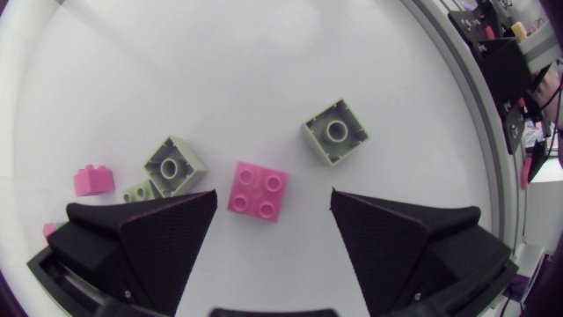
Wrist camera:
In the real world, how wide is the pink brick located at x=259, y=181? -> Just about 1.2 inches.
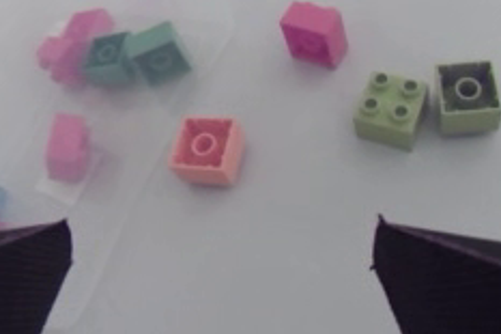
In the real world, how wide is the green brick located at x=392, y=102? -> Just about 1.2 inches.
